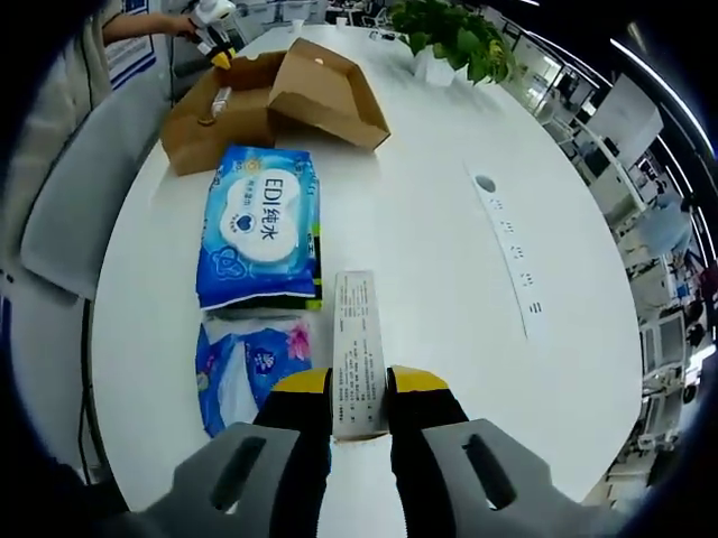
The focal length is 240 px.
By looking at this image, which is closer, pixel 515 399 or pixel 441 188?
pixel 515 399

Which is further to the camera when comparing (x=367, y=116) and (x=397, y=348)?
(x=367, y=116)

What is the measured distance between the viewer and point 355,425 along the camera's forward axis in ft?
0.287

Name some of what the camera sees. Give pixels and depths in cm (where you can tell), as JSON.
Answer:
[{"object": "blue wet wipes pack", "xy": [258, 238], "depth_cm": 18.8}, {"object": "grey chair", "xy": [79, 191]}, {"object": "shoe box", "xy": [213, 129], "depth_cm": 20.8}, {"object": "long white printed carton", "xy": [358, 350]}, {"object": "smaller blue tissue packet", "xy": [249, 370], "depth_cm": 13.4}]

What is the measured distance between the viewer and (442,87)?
0.512 m

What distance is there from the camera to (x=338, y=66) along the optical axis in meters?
0.378

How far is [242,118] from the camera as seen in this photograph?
0.209m

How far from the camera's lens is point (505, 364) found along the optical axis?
0.702ft

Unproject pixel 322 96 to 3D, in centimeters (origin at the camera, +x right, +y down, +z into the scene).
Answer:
(-5.8, -26.2, 29.6)

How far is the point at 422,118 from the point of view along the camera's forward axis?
1.288ft

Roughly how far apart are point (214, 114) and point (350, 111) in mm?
245

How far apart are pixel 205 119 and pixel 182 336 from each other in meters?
0.377

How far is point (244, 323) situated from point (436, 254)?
0.685 ft

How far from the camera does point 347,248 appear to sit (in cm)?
24.5

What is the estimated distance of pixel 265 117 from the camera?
0.217 meters

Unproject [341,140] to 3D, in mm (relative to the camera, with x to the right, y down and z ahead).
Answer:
(-28, -187, 320)

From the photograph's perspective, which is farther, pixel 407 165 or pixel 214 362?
pixel 407 165

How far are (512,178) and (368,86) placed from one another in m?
0.315
